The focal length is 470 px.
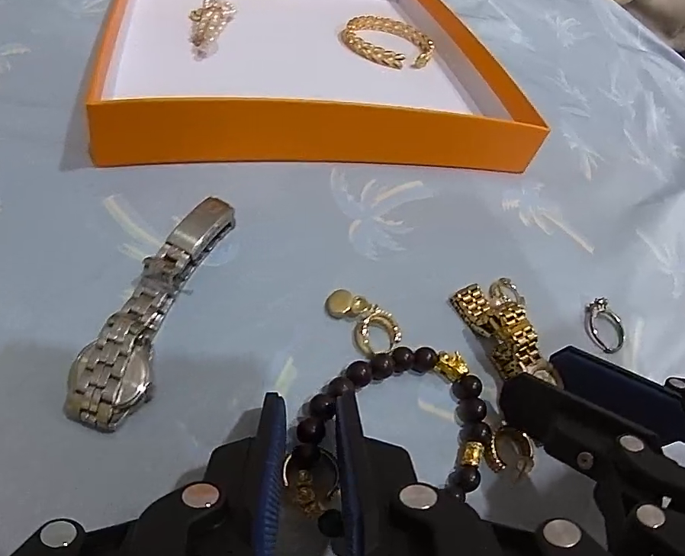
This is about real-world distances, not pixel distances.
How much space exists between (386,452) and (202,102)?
0.129m

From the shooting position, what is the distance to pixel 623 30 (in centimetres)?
50.2

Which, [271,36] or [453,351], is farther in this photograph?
[271,36]

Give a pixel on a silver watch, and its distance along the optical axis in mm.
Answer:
(133, 339), 121 mm

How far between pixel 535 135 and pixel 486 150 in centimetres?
2.8

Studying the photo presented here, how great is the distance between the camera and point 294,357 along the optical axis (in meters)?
0.140

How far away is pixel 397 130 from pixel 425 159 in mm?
24

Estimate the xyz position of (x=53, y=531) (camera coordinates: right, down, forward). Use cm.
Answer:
(-4.9, 4.4, 6.1)

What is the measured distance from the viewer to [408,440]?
133 mm

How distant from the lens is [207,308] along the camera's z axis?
141 millimetres

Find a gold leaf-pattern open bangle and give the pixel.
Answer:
(386, 41)

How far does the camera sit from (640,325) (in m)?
0.190

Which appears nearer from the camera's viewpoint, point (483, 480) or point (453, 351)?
point (483, 480)

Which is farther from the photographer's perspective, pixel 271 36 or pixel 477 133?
pixel 271 36

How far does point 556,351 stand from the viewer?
168 mm

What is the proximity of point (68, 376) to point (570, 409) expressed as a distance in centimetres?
14.4

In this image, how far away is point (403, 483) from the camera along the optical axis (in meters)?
0.084

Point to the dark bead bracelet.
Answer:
[413,361]

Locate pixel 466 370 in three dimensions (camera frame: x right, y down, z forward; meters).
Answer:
(0.041, 0.030, 0.149)

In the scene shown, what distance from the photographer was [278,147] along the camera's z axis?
0.180 m

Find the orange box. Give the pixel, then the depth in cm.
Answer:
(310, 136), 17.9 cm
